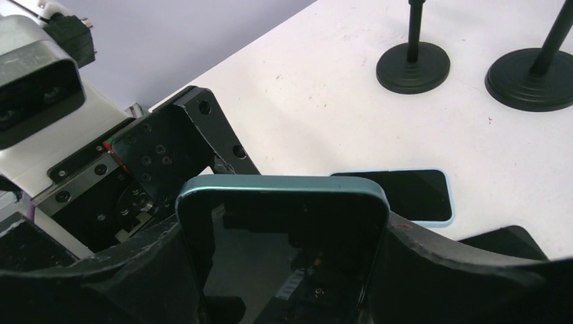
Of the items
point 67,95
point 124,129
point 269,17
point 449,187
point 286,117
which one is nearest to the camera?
point 67,95

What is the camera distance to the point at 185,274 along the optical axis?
107mm

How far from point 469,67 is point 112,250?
53.2 cm

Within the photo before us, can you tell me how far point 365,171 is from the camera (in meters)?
0.399

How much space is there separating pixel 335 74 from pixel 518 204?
33.9cm

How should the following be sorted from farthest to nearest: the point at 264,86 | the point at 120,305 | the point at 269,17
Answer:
1. the point at 269,17
2. the point at 264,86
3. the point at 120,305

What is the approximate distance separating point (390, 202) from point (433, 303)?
31.0 cm

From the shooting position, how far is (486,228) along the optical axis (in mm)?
322

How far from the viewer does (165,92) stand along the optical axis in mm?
695

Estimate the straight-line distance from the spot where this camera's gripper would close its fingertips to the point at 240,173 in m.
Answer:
0.044

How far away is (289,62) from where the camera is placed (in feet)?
1.933

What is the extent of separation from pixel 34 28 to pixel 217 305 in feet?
0.440

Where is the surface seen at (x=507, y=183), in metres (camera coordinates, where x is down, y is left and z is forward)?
(0.023, -0.261, 0.341)

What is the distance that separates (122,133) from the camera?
0.157 m

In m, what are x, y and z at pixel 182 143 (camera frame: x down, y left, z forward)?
(-0.013, 0.065, 0.180)

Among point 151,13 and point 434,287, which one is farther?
point 151,13

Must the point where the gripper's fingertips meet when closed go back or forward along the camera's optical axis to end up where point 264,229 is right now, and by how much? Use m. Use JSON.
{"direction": "back", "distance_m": 0.048}

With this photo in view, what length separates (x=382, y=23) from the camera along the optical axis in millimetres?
576

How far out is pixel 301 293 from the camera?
0.118 metres

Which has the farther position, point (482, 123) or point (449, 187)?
point (482, 123)

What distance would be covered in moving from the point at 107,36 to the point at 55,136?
538 mm

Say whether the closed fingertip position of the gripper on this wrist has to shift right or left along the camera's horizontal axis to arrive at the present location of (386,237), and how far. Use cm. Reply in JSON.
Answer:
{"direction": "right", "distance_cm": 3.5}

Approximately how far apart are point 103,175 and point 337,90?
16.43 inches

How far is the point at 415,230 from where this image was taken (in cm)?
9.5

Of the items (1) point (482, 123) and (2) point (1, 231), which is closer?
(2) point (1, 231)

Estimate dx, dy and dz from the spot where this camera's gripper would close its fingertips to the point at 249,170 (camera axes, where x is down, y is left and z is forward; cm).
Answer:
(-1.4, 2.2, 3.6)

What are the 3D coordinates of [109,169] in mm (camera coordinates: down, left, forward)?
(3, 99, 162)
